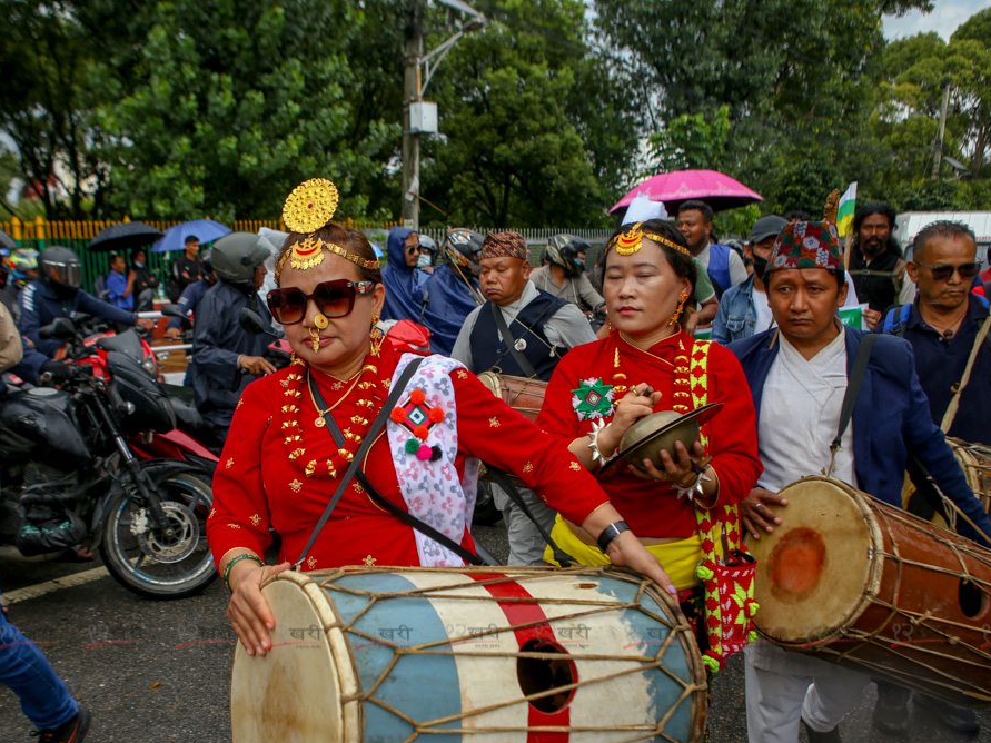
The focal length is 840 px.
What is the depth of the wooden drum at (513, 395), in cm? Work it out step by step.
Edges: (478, 376), (544, 395)
True size ≈ 33.3 cm
Size in pixels = sqrt((544 - 478)^2 + (395 - 376)^2) = 69 px
Distance from the camera = focal length * true size / size in pixels = 840 * 33.3 / 69 = 405.4 cm
